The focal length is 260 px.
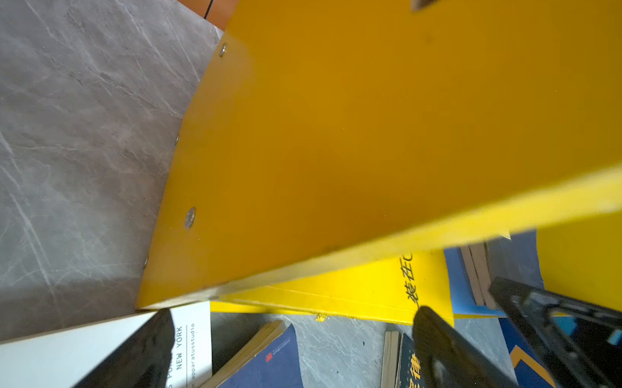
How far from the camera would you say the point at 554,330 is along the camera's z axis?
16.7cm

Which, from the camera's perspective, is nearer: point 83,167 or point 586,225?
point 83,167

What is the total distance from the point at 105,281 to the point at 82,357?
6.0 cm

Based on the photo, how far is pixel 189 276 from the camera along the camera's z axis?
4.31 inches

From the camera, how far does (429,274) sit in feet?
0.754

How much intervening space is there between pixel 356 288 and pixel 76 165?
258 millimetres

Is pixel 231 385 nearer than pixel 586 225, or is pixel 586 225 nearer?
pixel 231 385

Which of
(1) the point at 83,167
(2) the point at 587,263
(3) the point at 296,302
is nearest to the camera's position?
(3) the point at 296,302

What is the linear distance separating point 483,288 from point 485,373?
276 millimetres

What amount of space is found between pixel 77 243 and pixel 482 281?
0.397 metres

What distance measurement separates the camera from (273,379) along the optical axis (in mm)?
239

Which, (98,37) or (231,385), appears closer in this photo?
(231,385)

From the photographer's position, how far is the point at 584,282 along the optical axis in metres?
0.375

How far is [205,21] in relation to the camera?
0.372 metres

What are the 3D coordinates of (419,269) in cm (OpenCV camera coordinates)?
(8.9, 5.8, 22.3)

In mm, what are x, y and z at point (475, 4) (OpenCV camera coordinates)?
(23, -25, 36)

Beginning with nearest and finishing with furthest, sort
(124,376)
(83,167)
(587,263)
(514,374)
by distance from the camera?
(124,376)
(83,167)
(587,263)
(514,374)

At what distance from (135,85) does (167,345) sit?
289mm

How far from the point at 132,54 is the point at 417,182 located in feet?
1.199

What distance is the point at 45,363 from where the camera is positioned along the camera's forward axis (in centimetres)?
15.0

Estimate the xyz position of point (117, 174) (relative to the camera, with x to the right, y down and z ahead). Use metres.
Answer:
(-0.187, -0.018, 0.236)

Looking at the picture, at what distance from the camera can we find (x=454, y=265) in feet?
1.000

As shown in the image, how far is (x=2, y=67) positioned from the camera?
20.1cm
